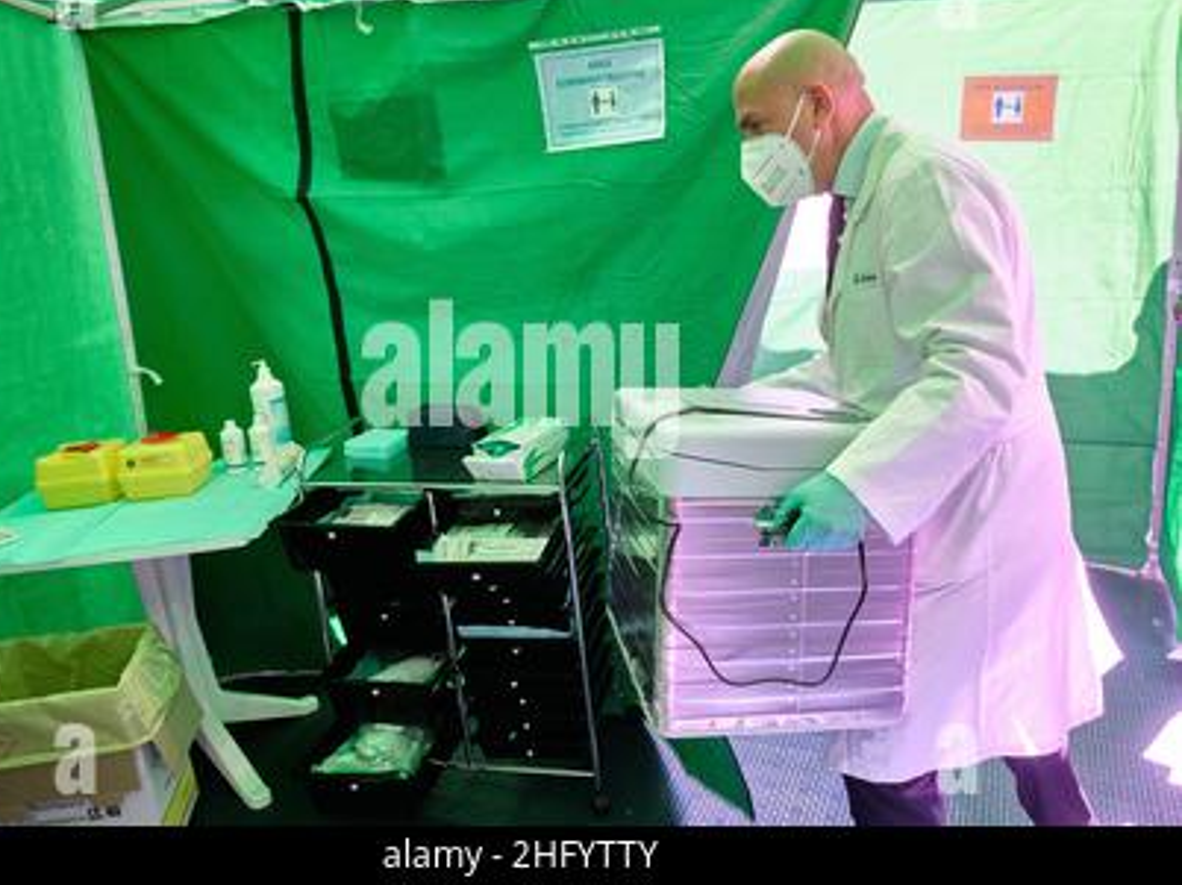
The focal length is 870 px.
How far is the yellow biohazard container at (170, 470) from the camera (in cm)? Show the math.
Edges: (117, 466), (212, 466)
True span ≈ 20.7 cm
Apparent span = 212 - 117 = 95 px
Distance = focal length · true span / apparent span = 870 · 20.7 / 95 = 189.6 cm
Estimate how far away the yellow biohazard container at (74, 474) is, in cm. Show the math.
Edges: (34, 474), (118, 474)
True span ≈ 18.1 cm
Apparent span = 118 - 34 = 84 px
Distance = focal length · true span / apparent span = 870 · 18.1 / 84 = 187.5 cm
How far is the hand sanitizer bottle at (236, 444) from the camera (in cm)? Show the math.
Edges: (230, 419), (236, 469)
True span ≈ 11.9 cm
Apparent span = √((236 - 230)² + (469 - 419)²) = 50 px
Distance = focal length · true span / apparent span = 870 · 11.9 / 50 = 207.1 cm
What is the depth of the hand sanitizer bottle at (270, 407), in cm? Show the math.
Edges: (261, 358), (275, 443)
True span ≈ 19.8 cm
Apparent span = √((275 - 261)² + (443 - 358)²) = 86 px
Distance = focal length · true span / apparent span = 870 · 19.8 / 86 = 200.3 cm
